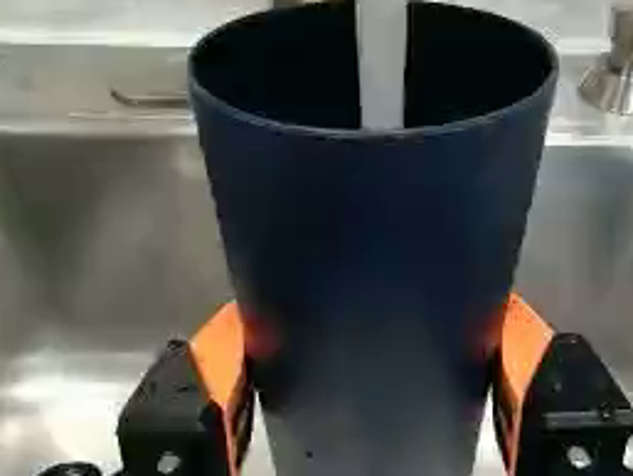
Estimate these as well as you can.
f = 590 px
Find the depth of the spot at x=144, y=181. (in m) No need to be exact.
Somewhere near 0.38 meters.
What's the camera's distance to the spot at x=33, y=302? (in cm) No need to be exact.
It's roughly 44 centimeters from the lens.
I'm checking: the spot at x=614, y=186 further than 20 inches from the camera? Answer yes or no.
no
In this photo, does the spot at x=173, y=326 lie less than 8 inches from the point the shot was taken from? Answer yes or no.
no
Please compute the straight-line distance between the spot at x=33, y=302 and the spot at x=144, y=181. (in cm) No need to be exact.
Best guess: 14 centimeters.
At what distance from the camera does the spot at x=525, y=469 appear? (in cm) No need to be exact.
Looks like 13 centimeters.
